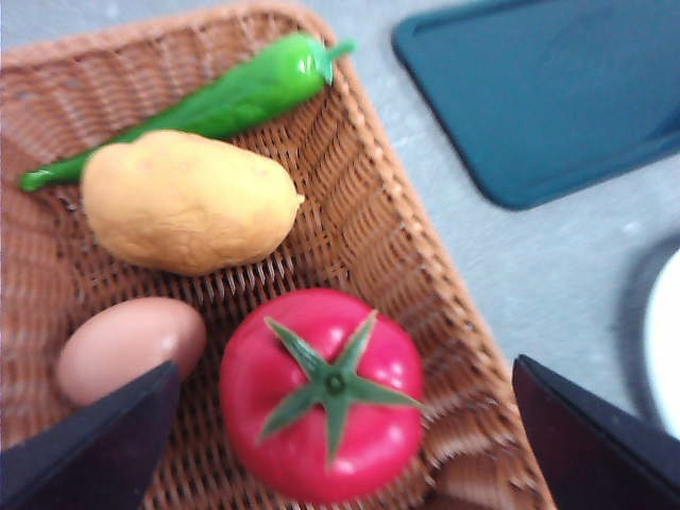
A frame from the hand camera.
Input: Along the approach vector, what's the offset from the TCP to the wicker basket seen at (x=420, y=276)?
Output: ~9.2 cm.
Input: Project the fingertip-to-green pepper seen at (x=218, y=101) vector onto the approach axis: how long is it?
Output: ~15.6 cm.
Input: does the gripper's pointing line pass within 2 cm of the wicker basket seen at (x=420, y=276)
True or false?
Output: False.
Input: Please report the distance between the fingertips and the tomato seen at (x=324, y=396).
Output: ~4.7 cm.
Input: how far left or right do the fingers have to go to be in line with the egg seen at (x=131, y=346)
Output: Left by 9.0 cm.
Input: how far do the fingers have to go forward to get to the potato seen at (x=186, y=201)
Output: ~9.5 cm.
